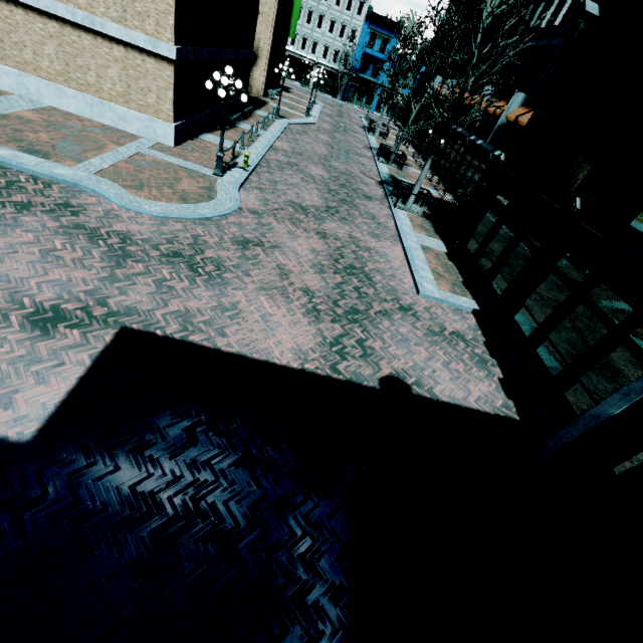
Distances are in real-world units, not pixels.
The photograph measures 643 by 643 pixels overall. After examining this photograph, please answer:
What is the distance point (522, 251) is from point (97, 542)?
12.5 metres

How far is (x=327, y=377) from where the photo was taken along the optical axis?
7.09m

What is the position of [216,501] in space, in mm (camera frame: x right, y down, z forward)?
(-1523, 2616, 4664)

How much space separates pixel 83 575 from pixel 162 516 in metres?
0.91

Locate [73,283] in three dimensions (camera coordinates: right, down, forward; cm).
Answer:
(-529, -80, 687)

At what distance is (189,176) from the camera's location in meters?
12.4

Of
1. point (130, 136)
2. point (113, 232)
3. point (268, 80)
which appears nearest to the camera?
point (113, 232)

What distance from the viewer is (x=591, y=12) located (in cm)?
941

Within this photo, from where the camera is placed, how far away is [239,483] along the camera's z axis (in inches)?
194

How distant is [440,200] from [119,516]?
23.5 meters

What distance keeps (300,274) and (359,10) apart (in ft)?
183

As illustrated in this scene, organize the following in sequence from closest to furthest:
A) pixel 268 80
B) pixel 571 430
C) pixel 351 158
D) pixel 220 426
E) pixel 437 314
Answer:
1. pixel 220 426
2. pixel 571 430
3. pixel 437 314
4. pixel 351 158
5. pixel 268 80

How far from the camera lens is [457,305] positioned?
11359mm

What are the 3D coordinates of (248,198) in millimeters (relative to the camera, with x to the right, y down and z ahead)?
(-2917, -4929, 12875)

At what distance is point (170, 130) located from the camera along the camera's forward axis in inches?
543

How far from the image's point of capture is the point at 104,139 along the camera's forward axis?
12.6m

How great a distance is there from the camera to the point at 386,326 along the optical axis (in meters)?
9.23

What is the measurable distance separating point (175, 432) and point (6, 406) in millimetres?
2392

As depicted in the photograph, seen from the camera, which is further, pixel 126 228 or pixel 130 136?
pixel 130 136

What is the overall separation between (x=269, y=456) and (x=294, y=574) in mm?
1640

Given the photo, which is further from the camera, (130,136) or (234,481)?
(130,136)

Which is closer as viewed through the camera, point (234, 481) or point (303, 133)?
point (234, 481)

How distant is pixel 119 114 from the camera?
44.3ft
